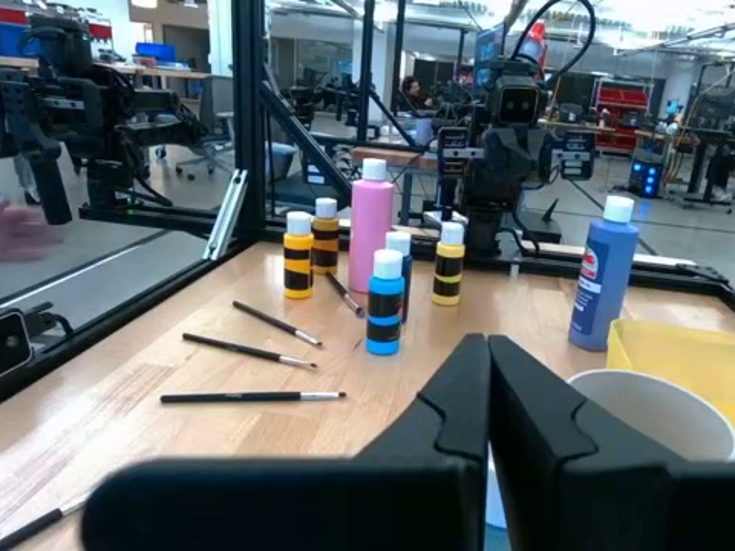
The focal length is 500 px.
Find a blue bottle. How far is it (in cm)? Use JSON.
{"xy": [614, 234], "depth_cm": 49.9}
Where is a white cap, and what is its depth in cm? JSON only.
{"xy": [386, 257], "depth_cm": 46.2}
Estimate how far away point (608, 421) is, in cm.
6.7
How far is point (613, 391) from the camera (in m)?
0.276
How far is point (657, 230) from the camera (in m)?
4.595
